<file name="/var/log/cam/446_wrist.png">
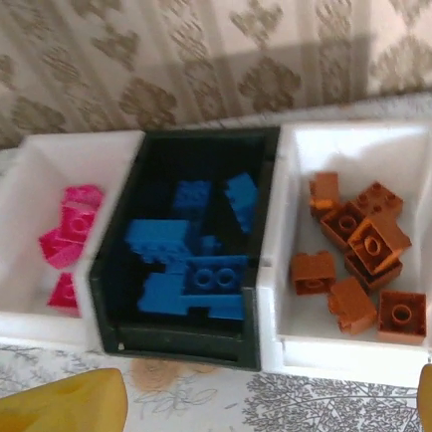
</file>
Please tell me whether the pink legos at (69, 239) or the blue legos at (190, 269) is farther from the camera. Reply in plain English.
Measured from the camera, the farther of the pink legos at (69, 239) and the blue legos at (190, 269) is the pink legos.

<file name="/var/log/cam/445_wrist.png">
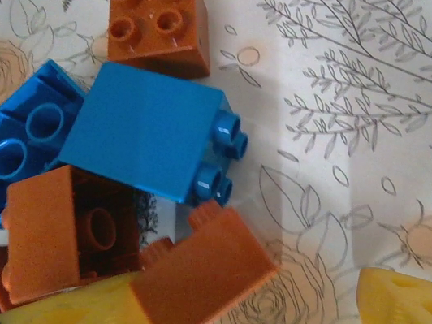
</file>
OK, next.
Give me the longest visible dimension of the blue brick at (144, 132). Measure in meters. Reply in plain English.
At its longest, the blue brick at (144, 132) measures roughly 0.049 m.

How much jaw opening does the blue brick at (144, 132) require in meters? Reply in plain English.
The real width of the blue brick at (144, 132) is roughly 0.032 m.

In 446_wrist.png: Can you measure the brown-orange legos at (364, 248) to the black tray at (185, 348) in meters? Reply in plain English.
The brown-orange legos at (364, 248) and the black tray at (185, 348) sit about 0.149 m from each other.

